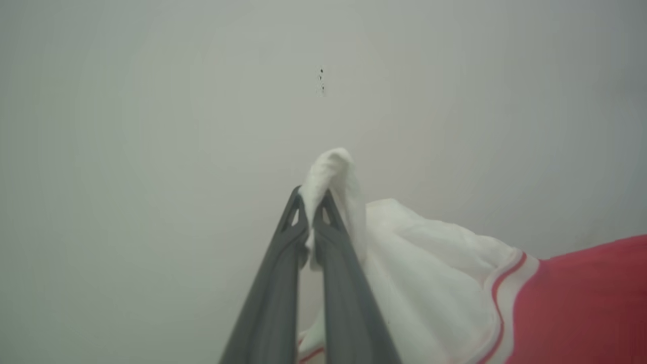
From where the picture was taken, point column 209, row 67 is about 42 centimeters away.
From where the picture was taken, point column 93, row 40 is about 35 centimeters away.
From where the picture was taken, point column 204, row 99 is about 42 centimeters away.
